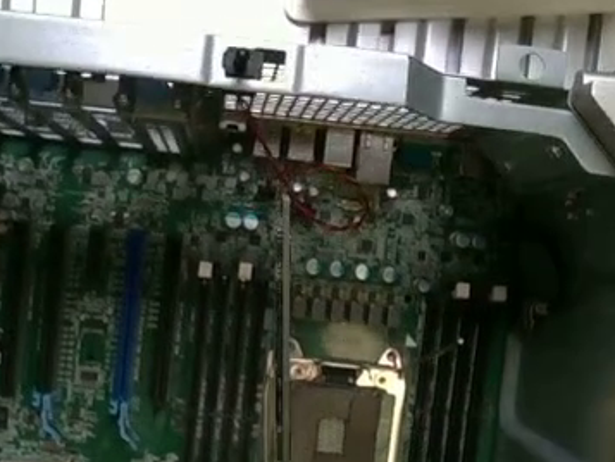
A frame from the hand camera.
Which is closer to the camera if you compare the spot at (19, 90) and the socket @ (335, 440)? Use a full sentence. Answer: In the depth comparison of the spot at (19, 90) and the socket @ (335, 440), the closer one is the spot at (19, 90).
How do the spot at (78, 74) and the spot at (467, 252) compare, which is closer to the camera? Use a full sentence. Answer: Measured from the camera, the closer of the spot at (78, 74) and the spot at (467, 252) is the spot at (78, 74).
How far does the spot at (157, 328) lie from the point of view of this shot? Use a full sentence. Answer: The camera is separated from the spot at (157, 328) by 36.2cm.
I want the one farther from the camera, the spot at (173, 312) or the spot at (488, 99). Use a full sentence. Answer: Comparing the spot at (173, 312) with the spot at (488, 99), the object at greater depth is the spot at (173, 312).
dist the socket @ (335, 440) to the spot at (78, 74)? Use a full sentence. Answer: A straight line from the socket @ (335, 440) to the spot at (78, 74) would be 23.6cm long.
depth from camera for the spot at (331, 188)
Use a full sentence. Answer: The distance from the camera to the spot at (331, 188) is 37.7cm.
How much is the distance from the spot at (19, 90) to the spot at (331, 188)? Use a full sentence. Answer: The distance from the spot at (19, 90) to the spot at (331, 188) is 17.9cm.
